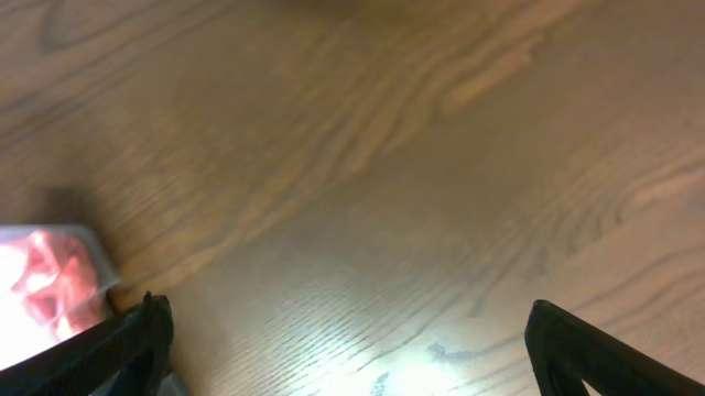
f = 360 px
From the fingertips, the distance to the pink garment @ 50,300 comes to 302mm.
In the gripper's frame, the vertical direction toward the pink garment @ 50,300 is down.
